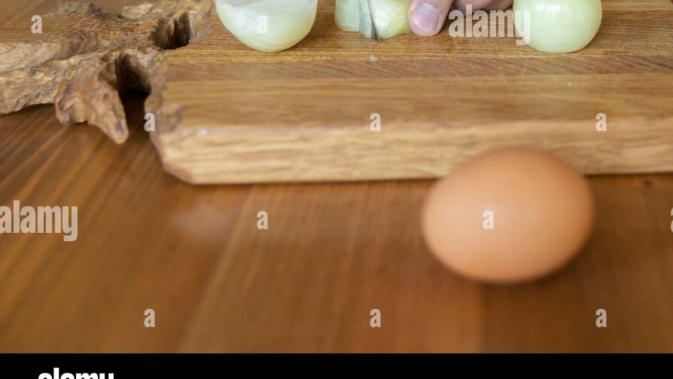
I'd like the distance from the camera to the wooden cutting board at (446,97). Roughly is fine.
54 centimeters
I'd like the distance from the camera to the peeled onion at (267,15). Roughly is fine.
57 centimeters
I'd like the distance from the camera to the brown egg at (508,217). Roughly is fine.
45 centimeters
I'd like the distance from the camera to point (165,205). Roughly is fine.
51 centimeters
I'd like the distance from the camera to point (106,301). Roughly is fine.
46 centimeters
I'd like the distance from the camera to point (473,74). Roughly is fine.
56 centimeters
